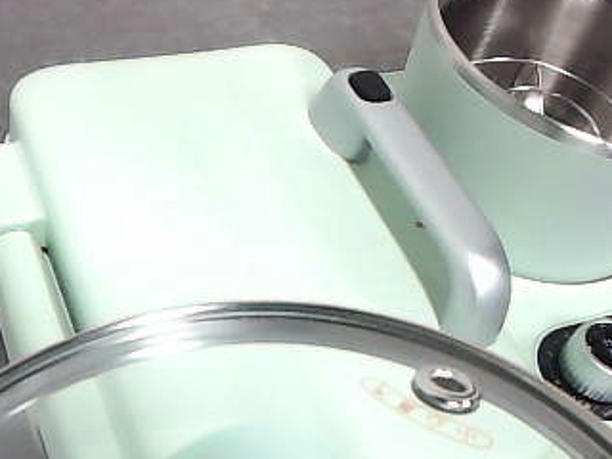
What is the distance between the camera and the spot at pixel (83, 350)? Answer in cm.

18.1 centimetres.

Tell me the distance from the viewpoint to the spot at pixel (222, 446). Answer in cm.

11.3 centimetres.

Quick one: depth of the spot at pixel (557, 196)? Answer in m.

0.392 metres.

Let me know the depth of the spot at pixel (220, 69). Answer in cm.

44.1 centimetres.

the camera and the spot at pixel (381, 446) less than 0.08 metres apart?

No.

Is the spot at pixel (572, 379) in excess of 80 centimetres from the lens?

No.

